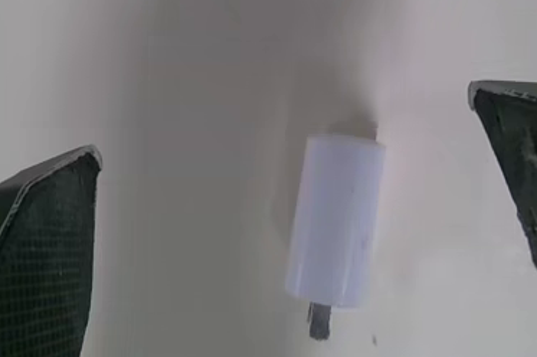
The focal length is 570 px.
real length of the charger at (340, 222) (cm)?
6.6 centimeters end to end.

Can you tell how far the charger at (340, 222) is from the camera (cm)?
Looks like 18.5 centimeters.

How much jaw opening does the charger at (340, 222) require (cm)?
That'd be about 2.5 centimeters.

